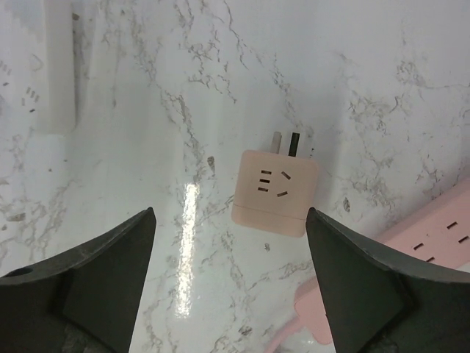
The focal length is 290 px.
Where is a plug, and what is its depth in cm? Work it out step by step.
Position in the image: (275, 190)
Opposite edges: (239, 173), (314, 189)
Apparent size = sqrt((314 - 239)^2 + (189 - 173)^2) = 77 px
Physical size: about 5.6 cm
Distance = focal length * physical size / apparent size = 290 * 5.6 / 77 = 21.1 cm
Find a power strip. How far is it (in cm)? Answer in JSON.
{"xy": [37, 49], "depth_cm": 26.5}
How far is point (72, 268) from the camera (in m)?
0.078
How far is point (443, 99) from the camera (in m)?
0.235
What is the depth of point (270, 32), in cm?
26.2
